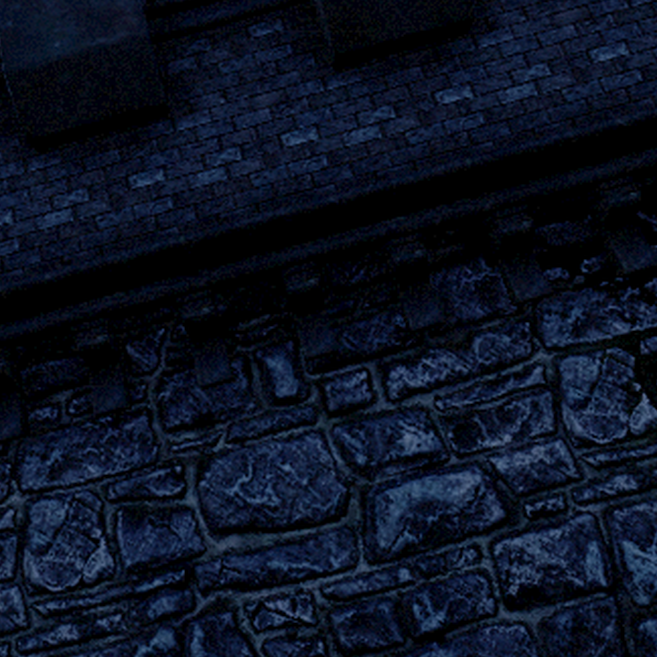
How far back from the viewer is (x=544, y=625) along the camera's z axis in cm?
627

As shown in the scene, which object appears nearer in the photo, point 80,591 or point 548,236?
point 80,591

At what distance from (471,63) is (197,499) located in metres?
4.78

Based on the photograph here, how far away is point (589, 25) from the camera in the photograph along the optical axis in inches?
244

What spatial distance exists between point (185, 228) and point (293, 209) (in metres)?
1.00

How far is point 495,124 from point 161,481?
177 inches

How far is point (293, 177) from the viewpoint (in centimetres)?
590

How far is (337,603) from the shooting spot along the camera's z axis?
6163 millimetres

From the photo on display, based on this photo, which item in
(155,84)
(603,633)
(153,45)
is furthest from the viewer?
(603,633)

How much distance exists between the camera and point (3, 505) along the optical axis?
6.01 m

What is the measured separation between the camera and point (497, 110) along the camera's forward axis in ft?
19.9

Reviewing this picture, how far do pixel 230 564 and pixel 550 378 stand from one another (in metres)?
3.31

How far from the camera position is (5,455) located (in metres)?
6.04

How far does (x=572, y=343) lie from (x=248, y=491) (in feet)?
10.6

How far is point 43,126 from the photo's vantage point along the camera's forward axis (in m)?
5.47

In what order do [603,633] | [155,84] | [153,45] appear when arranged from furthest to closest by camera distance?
[603,633], [153,45], [155,84]

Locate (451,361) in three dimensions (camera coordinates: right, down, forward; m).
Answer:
(1.08, 0.24, 6.38)

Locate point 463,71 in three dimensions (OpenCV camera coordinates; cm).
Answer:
(127, -246, 609)

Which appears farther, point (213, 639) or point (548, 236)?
point (548, 236)

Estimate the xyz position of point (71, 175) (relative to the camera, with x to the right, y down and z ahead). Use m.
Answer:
(-2.45, -1.45, 5.76)

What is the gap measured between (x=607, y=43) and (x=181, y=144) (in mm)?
4136

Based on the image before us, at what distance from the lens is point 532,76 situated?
6123 mm

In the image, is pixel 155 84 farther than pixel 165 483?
No
